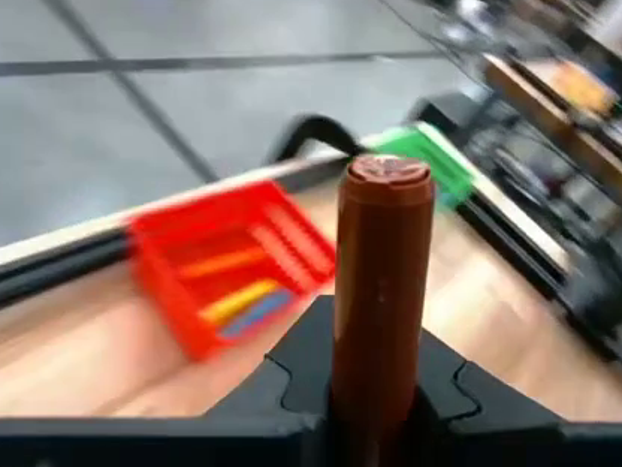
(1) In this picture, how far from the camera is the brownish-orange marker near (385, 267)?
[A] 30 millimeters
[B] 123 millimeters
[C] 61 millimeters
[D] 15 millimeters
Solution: [C] 61 millimeters
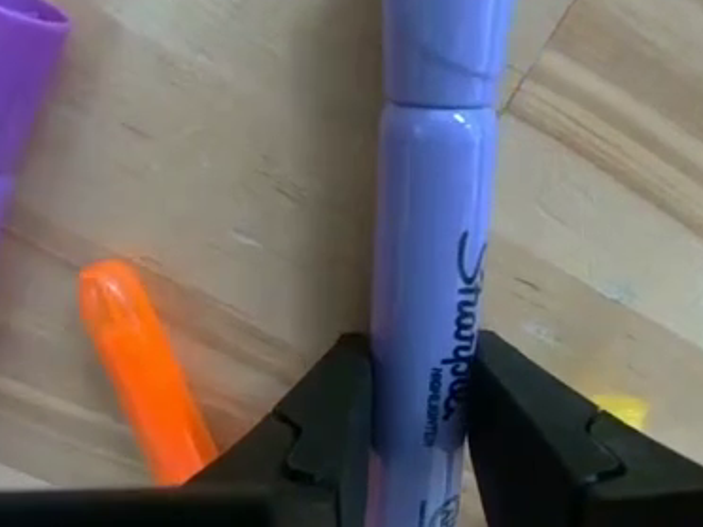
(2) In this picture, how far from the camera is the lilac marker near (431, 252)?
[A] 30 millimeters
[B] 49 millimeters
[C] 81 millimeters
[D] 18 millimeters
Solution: [C] 81 millimeters
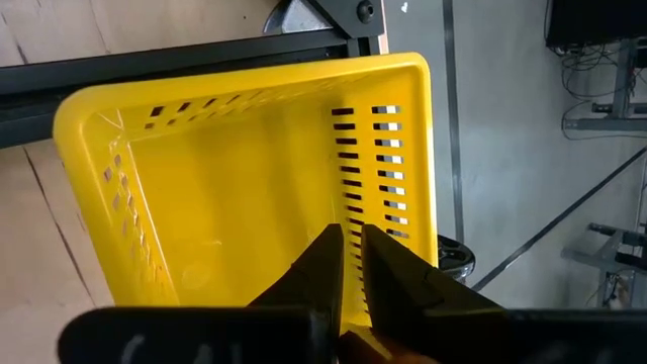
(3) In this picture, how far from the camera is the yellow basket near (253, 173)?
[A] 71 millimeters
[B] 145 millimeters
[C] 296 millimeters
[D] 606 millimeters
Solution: [B] 145 millimeters
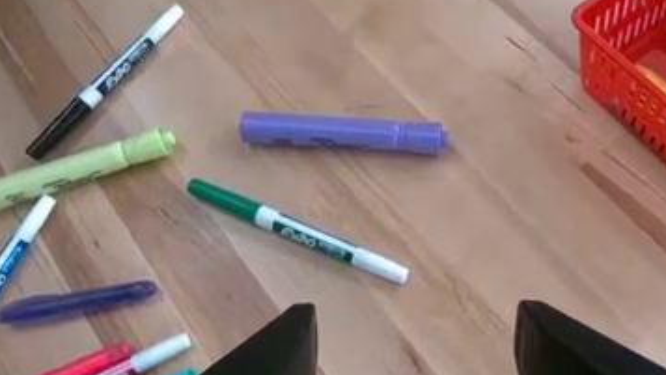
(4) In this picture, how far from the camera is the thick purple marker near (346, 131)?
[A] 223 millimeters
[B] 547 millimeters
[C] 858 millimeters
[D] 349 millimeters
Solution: [D] 349 millimeters
